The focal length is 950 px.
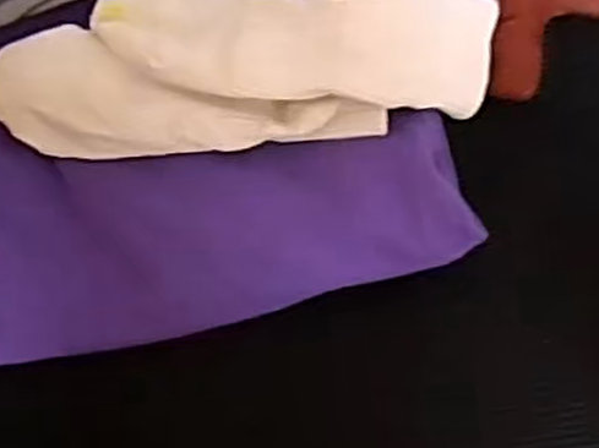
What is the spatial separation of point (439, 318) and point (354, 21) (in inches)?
7.71

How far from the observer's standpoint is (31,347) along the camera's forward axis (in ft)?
1.63

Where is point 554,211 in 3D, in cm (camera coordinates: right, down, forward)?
(15.7, -0.8, 59.6)

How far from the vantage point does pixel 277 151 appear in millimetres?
504

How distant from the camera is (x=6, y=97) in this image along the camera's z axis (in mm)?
476

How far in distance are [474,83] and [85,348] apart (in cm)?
25.2

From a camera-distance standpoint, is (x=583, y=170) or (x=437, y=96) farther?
(x=583, y=170)

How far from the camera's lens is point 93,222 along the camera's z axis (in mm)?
506

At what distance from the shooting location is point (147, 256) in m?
0.50

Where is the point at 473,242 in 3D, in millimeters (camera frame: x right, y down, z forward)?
(95, 11, 526)

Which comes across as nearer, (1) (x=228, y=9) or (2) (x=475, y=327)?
(1) (x=228, y=9)

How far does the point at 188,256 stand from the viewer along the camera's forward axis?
19.56 inches

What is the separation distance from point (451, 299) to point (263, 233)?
0.15 meters

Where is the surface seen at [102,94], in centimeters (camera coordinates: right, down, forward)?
(-9.8, -6.4, 47.4)

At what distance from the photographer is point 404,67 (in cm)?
51.1

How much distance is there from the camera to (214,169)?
50.5cm

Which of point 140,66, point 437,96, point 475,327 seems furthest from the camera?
point 475,327

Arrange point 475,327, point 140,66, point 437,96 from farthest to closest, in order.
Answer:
point 475,327 → point 437,96 → point 140,66

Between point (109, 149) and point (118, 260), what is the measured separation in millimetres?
58

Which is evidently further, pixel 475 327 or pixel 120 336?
pixel 475 327

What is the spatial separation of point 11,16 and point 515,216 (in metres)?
0.33

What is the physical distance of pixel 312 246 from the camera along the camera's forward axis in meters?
0.50

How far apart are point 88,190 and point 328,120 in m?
0.13
